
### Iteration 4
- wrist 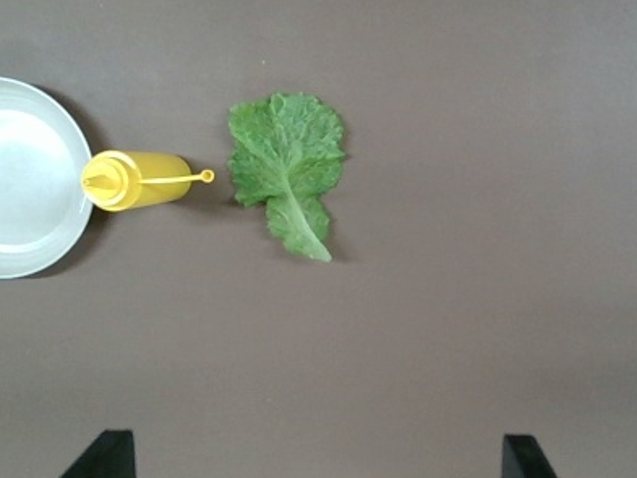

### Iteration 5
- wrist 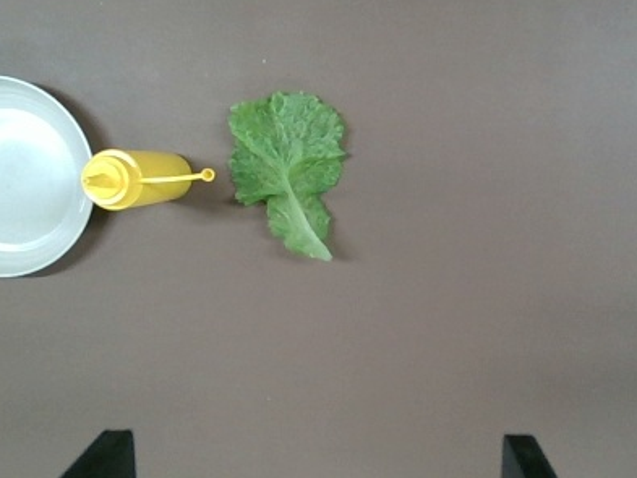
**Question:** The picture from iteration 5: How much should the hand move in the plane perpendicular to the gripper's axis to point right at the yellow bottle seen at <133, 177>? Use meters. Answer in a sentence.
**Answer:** Pointing the fingers straight at the yellow bottle seen at <133, 177> calls for a shift of 0.165 m to the left and 0.056 m up.

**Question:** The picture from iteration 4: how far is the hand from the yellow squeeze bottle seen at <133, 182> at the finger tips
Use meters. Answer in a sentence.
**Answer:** Measured at the fingertips, my distance to the yellow squeeze bottle seen at <133, 182> is 0.372 m.

